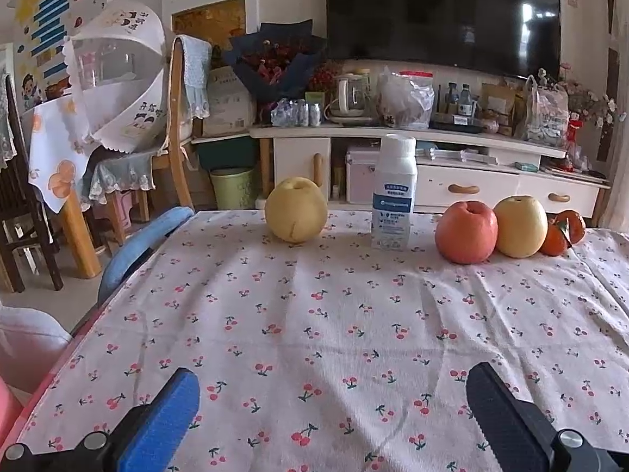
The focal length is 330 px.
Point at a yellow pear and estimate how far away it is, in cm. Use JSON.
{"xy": [295, 209], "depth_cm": 38.4}
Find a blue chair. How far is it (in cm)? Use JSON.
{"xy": [142, 253], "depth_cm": 39.3}
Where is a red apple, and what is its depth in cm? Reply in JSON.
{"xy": [466, 232], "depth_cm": 34.5}
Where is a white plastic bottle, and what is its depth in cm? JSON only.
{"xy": [393, 193], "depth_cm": 36.2}
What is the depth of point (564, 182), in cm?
129.1
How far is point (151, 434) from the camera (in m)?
0.07
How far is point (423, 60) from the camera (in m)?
1.28
